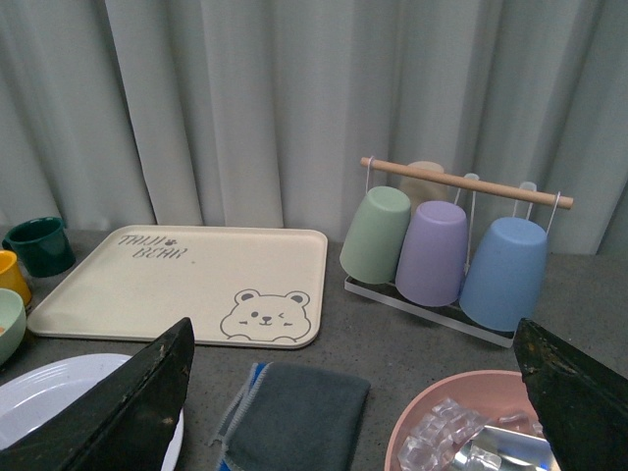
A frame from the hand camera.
* **point (280, 209) distance from viewpoint:** 68.1 cm
* **point (587, 204) distance to camera:** 61.0 cm
* **deeper of point (362, 401) and point (318, 192):** point (318, 192)
* **point (604, 149) camera depth:** 56.4 cm
